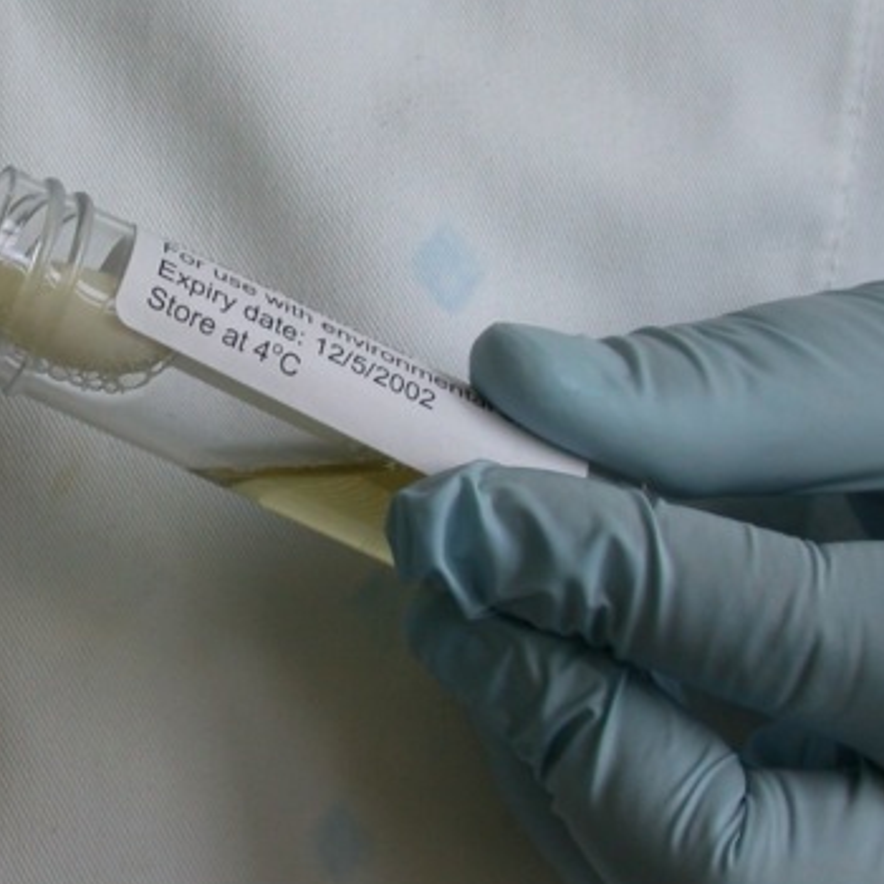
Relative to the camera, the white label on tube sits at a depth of 24.9 cm.
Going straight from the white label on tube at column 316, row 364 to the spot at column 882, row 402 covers 7.4 cm.
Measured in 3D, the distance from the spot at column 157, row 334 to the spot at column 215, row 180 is 3.9 cm.
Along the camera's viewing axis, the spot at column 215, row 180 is 28.0 cm out.
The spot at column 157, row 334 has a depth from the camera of 24.8 cm.
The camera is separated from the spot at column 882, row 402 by 26.4 cm.
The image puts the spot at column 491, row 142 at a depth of 28.4 cm.
